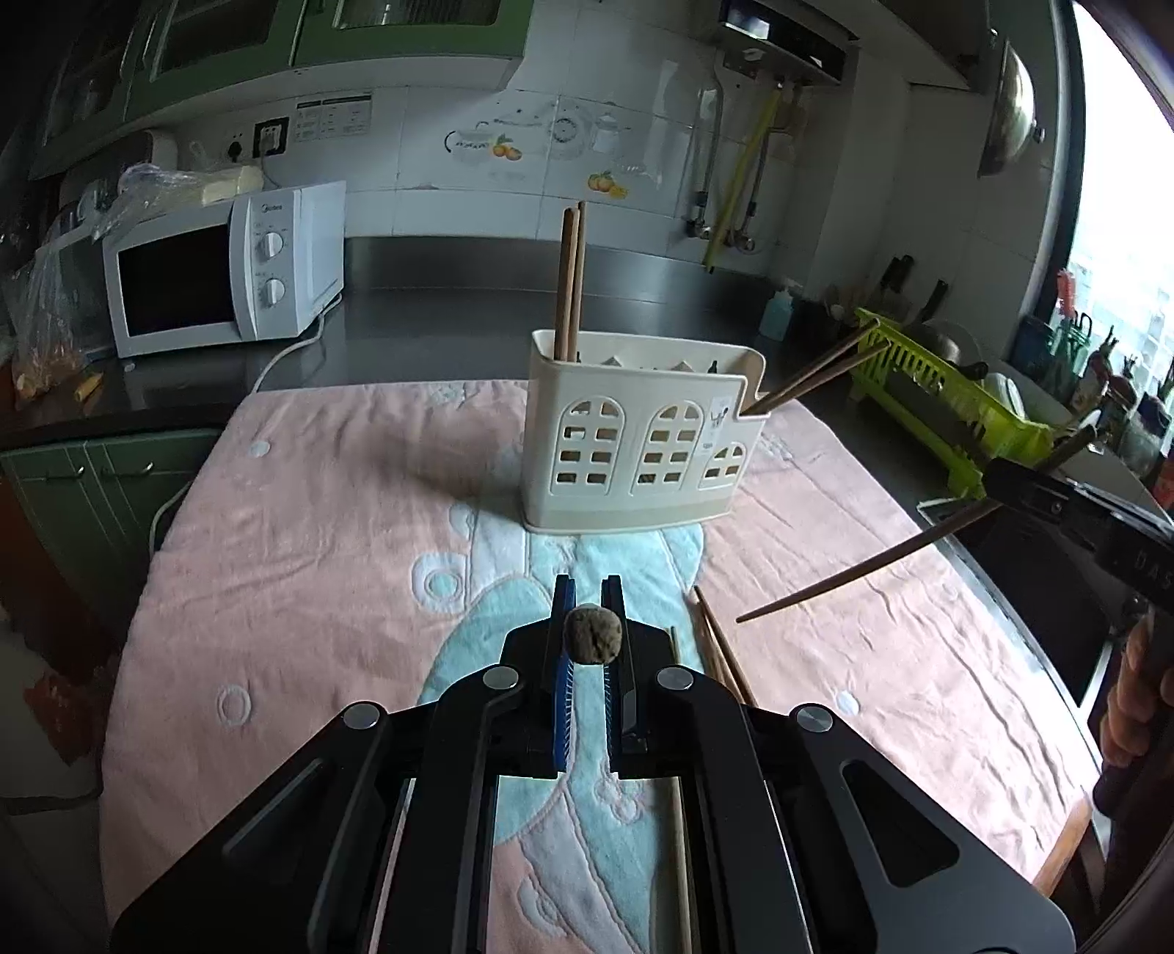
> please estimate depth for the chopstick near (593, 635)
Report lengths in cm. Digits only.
9.2
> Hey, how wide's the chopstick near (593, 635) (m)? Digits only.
0.013
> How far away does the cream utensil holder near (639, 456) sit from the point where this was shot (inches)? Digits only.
12.9
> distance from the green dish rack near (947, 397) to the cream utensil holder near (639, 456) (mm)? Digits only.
641
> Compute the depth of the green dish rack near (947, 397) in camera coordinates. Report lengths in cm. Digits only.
58.9
